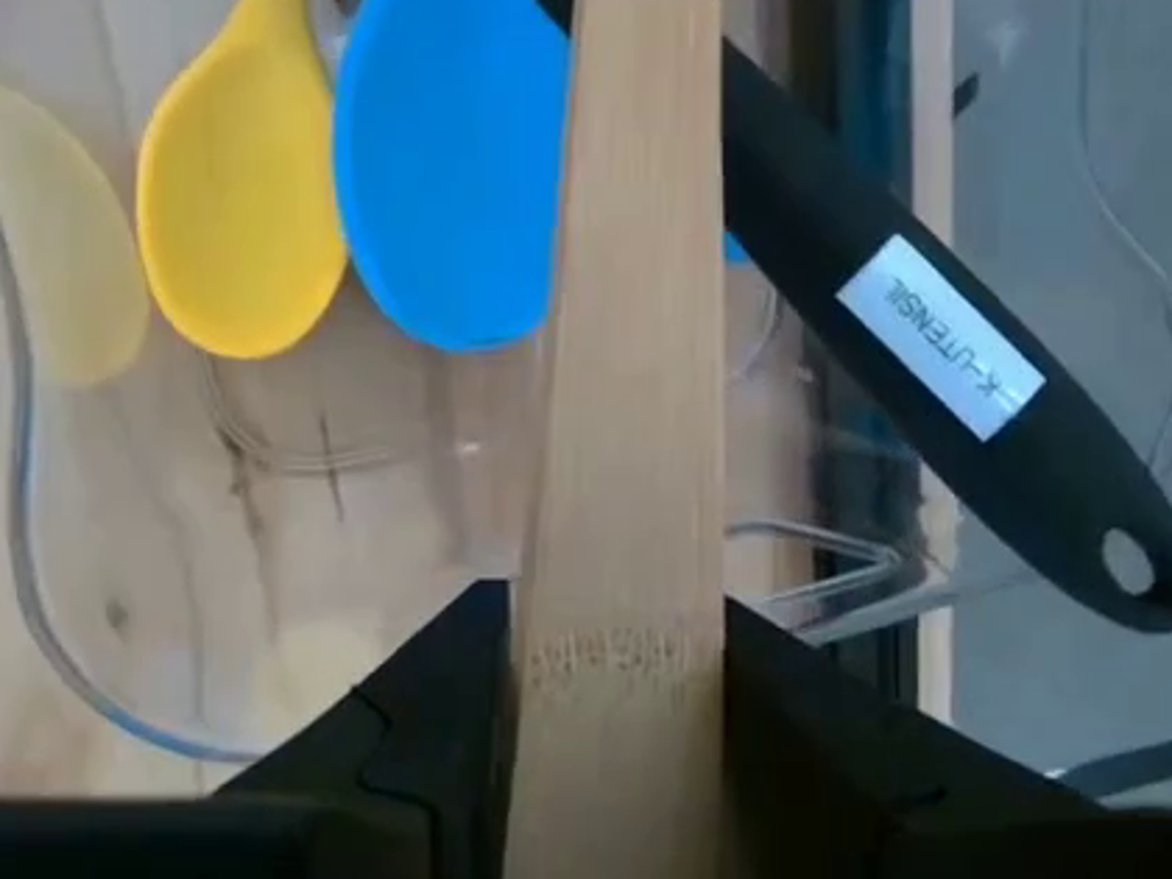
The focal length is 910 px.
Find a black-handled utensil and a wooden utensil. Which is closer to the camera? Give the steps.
Black-handled utensil: at (955, 350), depth ≈ 12.5 cm
Wooden utensil: at (629, 291), depth ≈ 9.5 cm
Compare the depths: 9.5 < 12.5
Closer to the camera: wooden utensil
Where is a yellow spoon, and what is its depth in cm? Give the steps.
Location: (241, 216)
Opposite edges: (220, 29), (253, 357)
Apparent size = √((253 − 220)² + (357 − 29)²) = 330 px
Actual size ≈ 6.5 cm
Depth = focal length × actual size ÷ apparent size = 910 × 6.5 ÷ 330 = 17.9 cm
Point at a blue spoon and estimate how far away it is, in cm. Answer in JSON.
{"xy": [447, 152], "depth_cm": 18.1}
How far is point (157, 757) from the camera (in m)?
0.22
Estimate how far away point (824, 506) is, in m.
0.25
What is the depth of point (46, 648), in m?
0.21
